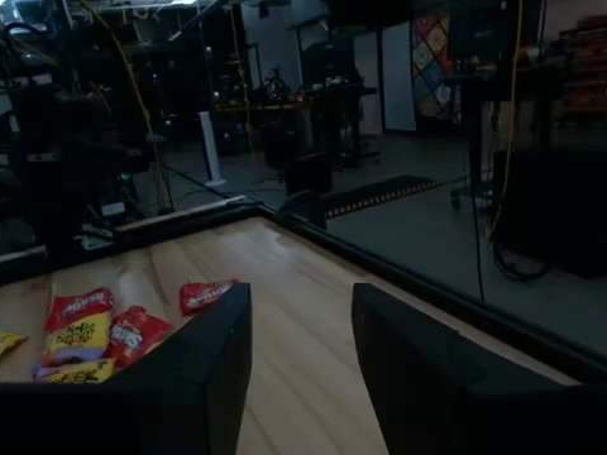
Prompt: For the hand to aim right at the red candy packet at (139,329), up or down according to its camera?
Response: down

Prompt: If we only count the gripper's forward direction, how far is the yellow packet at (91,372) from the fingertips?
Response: about 220 millimetres

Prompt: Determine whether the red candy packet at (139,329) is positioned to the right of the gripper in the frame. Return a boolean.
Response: false

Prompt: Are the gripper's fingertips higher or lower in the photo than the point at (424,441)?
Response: higher

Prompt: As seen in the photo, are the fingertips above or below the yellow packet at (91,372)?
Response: above

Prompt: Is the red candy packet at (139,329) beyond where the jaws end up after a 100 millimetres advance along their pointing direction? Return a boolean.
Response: true

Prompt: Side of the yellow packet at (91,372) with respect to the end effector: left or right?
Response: left

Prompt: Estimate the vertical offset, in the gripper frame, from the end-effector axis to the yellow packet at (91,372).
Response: down: 207 millimetres

